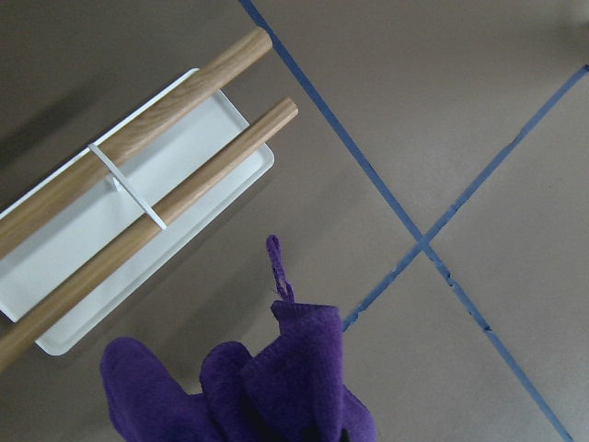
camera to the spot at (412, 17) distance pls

The spot at (412, 17) has a depth from the camera of 46.1cm.

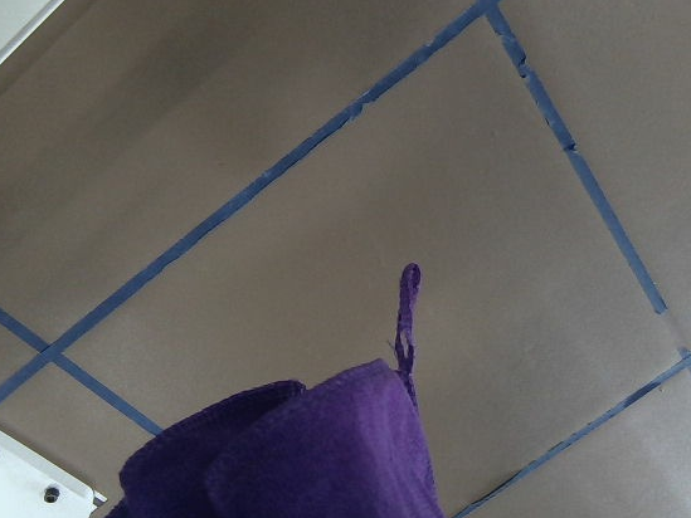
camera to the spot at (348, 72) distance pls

The spot at (348, 72) has a depth from the camera of 39.0cm.

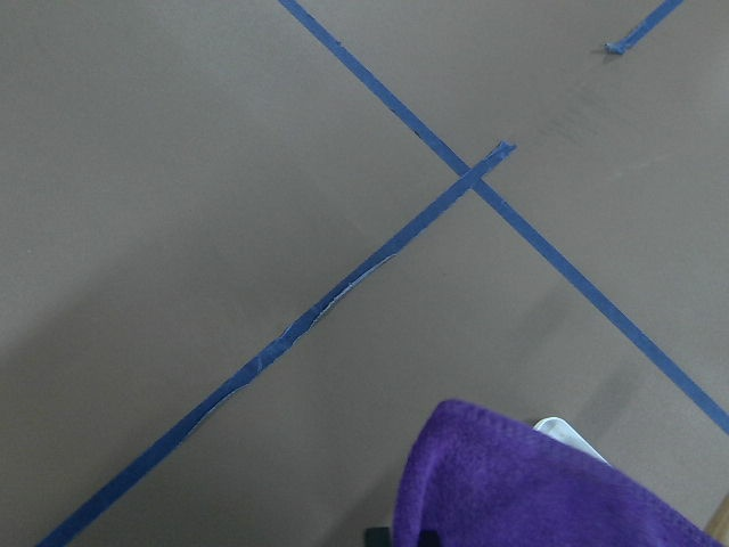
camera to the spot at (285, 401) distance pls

The spot at (285, 401) has a depth from the camera of 30.4cm.

